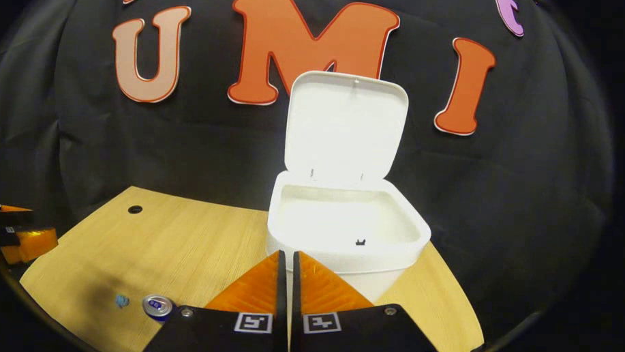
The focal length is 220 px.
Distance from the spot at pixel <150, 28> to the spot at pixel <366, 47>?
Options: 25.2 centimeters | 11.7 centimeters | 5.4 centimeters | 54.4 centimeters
54.4 centimeters
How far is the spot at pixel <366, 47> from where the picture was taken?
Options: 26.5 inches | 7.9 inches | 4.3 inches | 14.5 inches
14.5 inches
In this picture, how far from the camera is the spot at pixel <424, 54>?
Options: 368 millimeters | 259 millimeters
368 millimeters
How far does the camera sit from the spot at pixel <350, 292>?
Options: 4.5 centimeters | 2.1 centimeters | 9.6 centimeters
9.6 centimeters
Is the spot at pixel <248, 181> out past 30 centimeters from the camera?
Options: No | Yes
Yes
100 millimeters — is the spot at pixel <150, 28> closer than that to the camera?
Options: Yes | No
No
